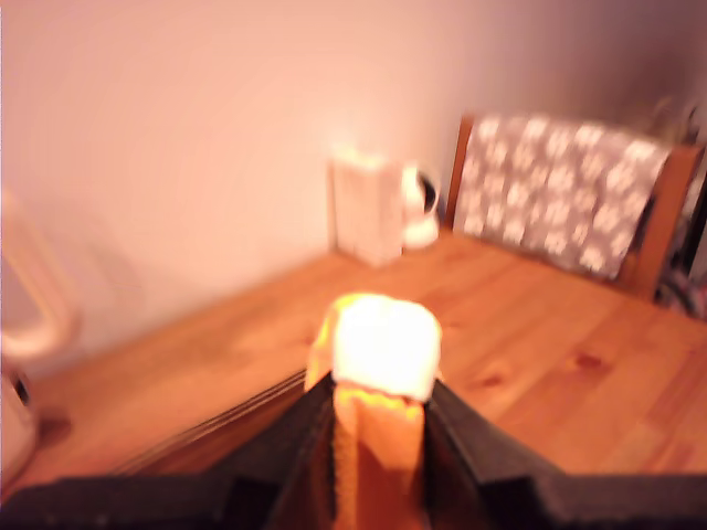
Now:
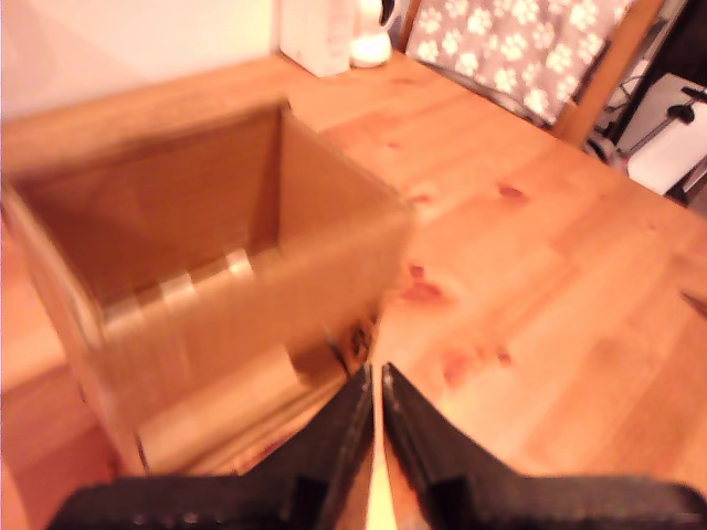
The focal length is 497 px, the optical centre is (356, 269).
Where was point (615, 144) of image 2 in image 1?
[687, 274]
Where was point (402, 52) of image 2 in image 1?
[449, 229]
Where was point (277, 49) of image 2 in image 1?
[335, 247]
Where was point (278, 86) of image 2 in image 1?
[339, 282]
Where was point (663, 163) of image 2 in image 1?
out of view
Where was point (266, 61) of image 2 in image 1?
[327, 260]
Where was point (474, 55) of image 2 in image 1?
[519, 224]
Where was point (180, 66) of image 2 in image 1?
[251, 279]
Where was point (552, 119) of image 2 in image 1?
[614, 274]
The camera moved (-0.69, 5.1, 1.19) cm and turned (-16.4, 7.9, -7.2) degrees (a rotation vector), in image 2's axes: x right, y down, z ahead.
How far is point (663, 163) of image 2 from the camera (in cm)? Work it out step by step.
Match in image 1: out of view, so can't triangulate
Depth by eye ≈ 130.2 cm
